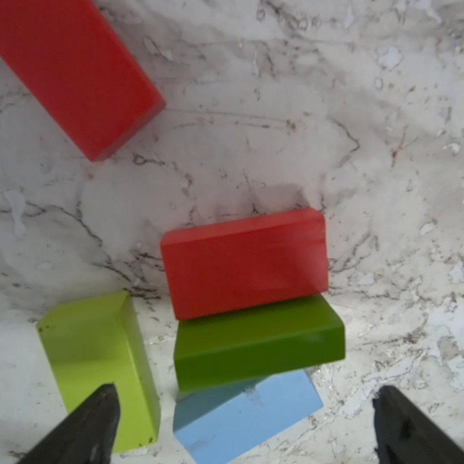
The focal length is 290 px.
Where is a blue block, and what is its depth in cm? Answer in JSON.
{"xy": [226, 419], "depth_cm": 12.5}
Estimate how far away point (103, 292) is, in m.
0.121
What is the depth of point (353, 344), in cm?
14.4
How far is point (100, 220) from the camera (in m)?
0.114
